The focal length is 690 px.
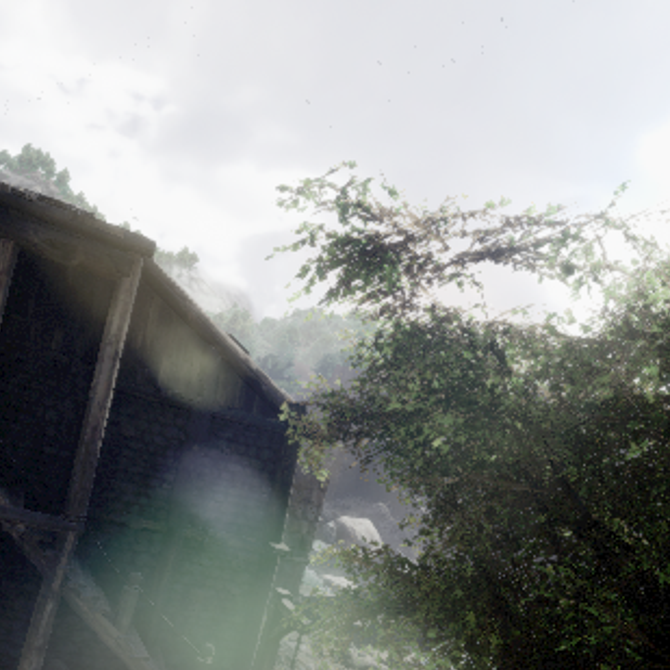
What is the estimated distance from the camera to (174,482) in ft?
49.7

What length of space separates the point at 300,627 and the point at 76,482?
5000mm

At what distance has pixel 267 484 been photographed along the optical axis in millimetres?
16242

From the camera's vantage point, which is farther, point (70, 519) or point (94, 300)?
point (94, 300)

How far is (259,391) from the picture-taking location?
16170 millimetres

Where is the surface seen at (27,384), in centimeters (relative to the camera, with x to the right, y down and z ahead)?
(-656, 105, 1385)

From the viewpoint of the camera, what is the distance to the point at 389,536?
64242 millimetres

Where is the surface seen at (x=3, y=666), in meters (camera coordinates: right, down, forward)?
(-7.12, 7.16, 13.21)

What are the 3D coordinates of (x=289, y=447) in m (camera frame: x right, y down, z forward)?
(-1.14, 2.73, 16.36)

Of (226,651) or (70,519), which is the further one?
(226,651)

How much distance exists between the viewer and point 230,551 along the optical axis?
15.7 meters

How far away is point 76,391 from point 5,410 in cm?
156

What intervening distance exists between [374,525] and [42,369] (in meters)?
56.1

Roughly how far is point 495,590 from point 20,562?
9630 millimetres

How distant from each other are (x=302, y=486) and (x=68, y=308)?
1535cm

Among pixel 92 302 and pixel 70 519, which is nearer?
pixel 70 519

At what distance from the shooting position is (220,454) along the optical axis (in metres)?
15.7

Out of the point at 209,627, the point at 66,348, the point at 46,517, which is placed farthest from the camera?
the point at 209,627

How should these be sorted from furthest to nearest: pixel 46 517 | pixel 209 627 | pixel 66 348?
pixel 209 627
pixel 66 348
pixel 46 517

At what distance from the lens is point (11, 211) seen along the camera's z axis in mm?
11896

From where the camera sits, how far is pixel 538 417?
8503 millimetres

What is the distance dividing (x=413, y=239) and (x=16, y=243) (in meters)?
7.83

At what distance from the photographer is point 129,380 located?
14.9m
